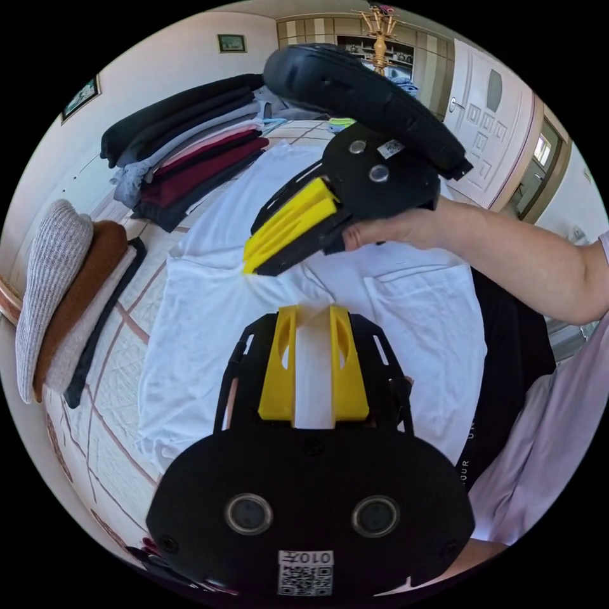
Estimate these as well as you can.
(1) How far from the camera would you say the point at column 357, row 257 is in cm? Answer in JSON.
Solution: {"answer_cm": 25.9}
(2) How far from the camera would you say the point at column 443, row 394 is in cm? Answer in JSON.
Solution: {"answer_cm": 17.5}
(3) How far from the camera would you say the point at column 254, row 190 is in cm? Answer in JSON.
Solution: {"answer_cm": 37.0}
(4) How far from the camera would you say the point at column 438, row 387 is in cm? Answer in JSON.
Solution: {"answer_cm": 17.9}
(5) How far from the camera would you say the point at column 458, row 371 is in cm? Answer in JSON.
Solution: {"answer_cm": 18.6}
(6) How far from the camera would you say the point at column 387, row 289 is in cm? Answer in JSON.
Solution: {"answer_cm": 22.8}
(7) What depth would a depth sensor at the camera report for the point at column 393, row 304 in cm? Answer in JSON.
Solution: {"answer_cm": 21.8}
